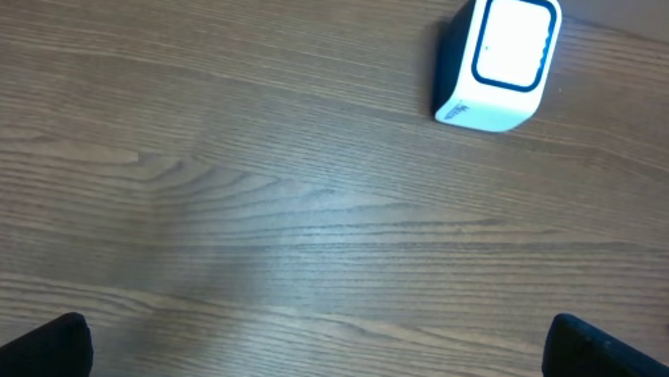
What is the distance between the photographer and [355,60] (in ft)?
1.485

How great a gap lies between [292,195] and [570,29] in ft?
1.285

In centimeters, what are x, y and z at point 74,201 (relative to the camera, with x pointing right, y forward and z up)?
(-23.0, 36.8, -1.1)

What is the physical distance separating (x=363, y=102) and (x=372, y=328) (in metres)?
0.226

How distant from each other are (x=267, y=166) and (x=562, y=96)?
35.2 cm

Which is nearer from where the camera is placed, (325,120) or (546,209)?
(325,120)

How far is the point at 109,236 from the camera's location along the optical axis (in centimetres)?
37.1

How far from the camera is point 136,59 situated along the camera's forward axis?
39.8 cm

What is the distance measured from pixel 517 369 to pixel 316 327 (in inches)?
8.46

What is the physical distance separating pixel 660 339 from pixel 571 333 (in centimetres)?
53.7

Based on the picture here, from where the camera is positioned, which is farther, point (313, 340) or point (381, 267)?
point (381, 267)

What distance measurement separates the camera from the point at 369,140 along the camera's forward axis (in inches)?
17.48

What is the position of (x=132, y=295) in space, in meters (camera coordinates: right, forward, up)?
(-0.179, 0.370, -0.094)

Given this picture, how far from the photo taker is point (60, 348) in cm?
8.2

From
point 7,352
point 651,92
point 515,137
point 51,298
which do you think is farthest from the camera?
point 651,92

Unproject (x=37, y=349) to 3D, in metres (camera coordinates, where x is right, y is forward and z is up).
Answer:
(-0.054, 0.076, -0.030)

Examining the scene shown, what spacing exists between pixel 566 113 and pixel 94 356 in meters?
0.546

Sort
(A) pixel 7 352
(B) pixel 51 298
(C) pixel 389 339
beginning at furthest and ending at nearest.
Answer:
(C) pixel 389 339, (B) pixel 51 298, (A) pixel 7 352

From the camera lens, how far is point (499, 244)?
46.4 centimetres

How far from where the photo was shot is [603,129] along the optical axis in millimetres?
518

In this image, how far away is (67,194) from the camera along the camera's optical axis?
1.206ft

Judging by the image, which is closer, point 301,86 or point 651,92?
point 301,86

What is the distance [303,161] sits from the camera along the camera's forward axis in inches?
16.70
